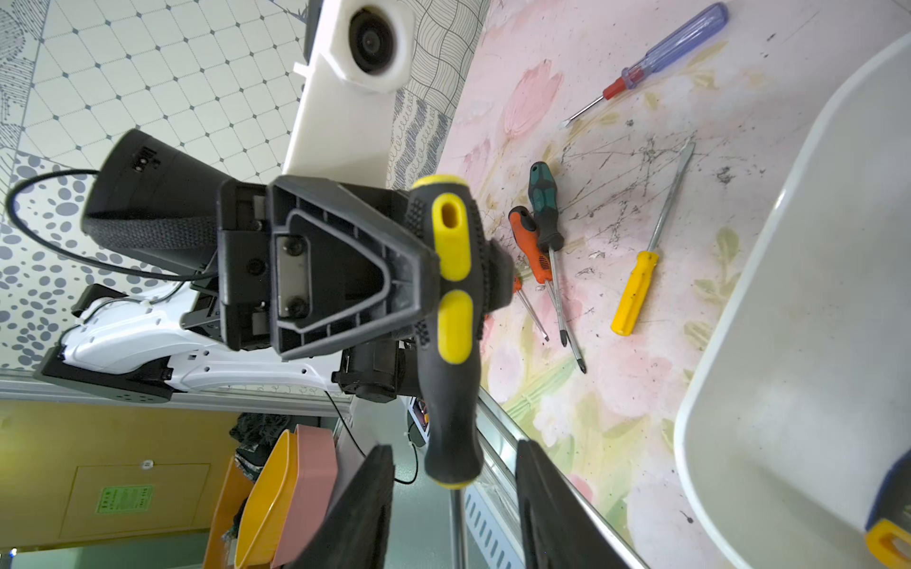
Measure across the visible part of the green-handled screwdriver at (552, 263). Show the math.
Physical span ≈ 20.2 cm
Edge pixels: (538, 162), (564, 346)
Apparent span = √((564 - 538)² + (346 - 162)²) = 186 px
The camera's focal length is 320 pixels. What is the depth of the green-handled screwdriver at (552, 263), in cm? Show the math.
Depth = focal length · physical span / apparent span = 320 · 20.2 / 186 = 34.8 cm
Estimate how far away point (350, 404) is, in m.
0.778
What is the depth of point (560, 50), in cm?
44.3
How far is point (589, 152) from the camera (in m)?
0.359
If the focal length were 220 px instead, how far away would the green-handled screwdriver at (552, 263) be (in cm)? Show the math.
Depth = focal length · physical span / apparent span = 220 · 20.2 / 186 = 23.9 cm
